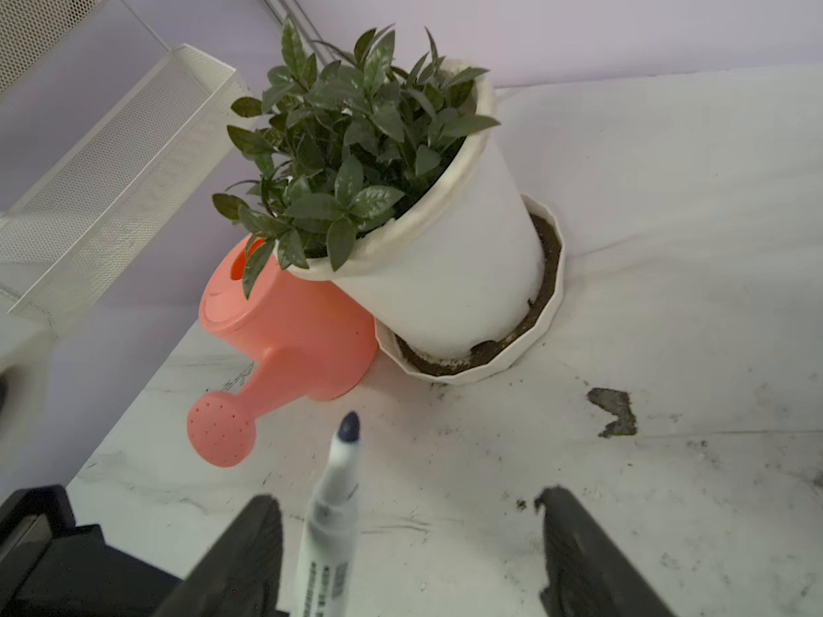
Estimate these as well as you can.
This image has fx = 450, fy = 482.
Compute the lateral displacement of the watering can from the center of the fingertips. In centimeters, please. Left by 8.2 centimeters.
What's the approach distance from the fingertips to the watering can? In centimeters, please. About 20.9 centimeters.
